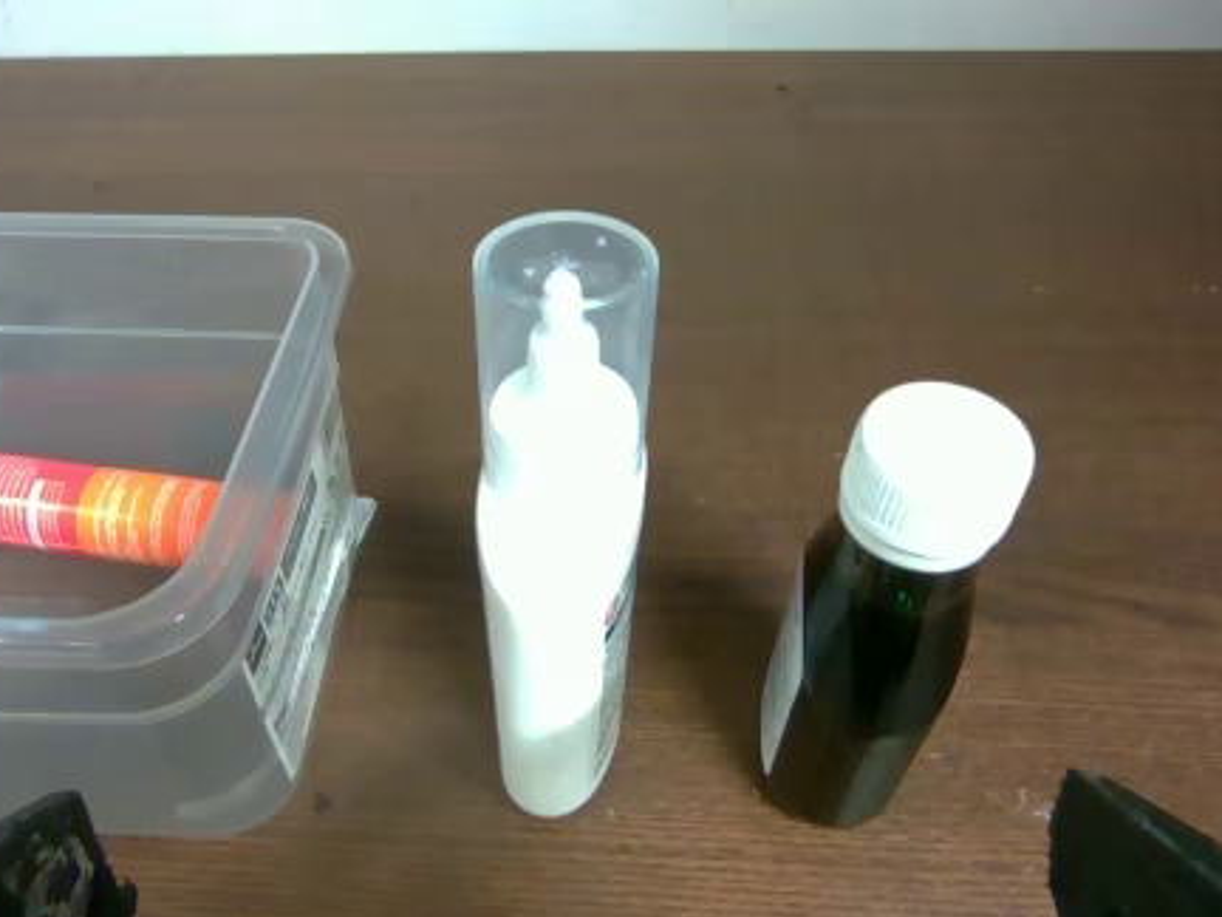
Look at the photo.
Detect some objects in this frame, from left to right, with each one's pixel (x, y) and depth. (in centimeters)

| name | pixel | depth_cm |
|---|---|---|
| white spray bottle | [567, 301] | 14.2 |
| dark bottle with white cap | [869, 655] | 17.9 |

